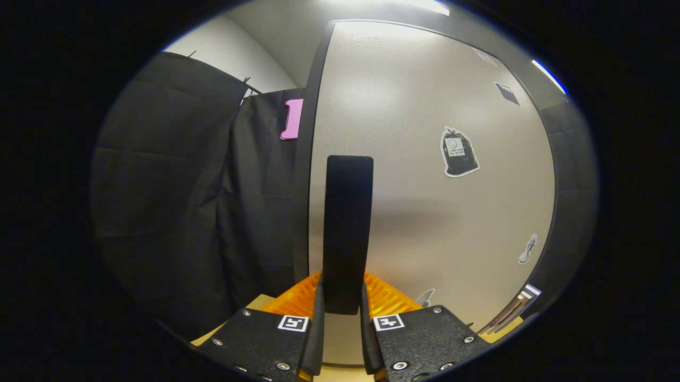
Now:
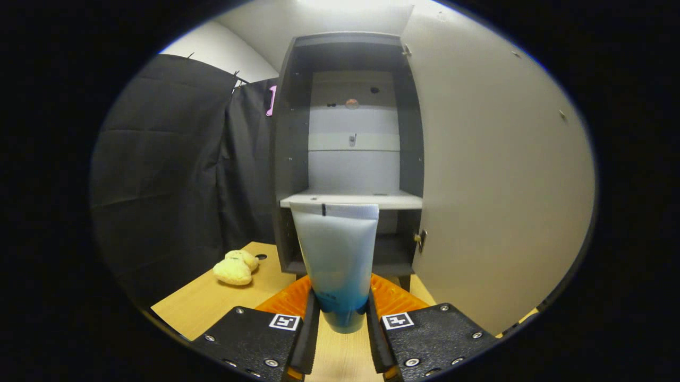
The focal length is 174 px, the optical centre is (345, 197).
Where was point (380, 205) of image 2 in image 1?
hidden
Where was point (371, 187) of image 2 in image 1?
hidden
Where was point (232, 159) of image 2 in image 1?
[235, 191]
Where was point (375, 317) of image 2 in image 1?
on the gripper
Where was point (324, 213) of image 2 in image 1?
moved
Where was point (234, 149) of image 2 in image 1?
[236, 181]
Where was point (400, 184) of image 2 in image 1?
hidden
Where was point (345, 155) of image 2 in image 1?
hidden
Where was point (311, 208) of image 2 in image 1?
moved
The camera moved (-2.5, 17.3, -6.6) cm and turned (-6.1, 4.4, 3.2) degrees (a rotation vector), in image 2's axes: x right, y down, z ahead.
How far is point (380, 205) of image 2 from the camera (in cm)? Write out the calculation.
Match in image 1: hidden, so can't triangulate
Estimated depth ≈ 36.0 cm
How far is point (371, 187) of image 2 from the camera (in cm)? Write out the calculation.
Match in image 1: hidden, so can't triangulate
Estimated depth ≈ 64.1 cm
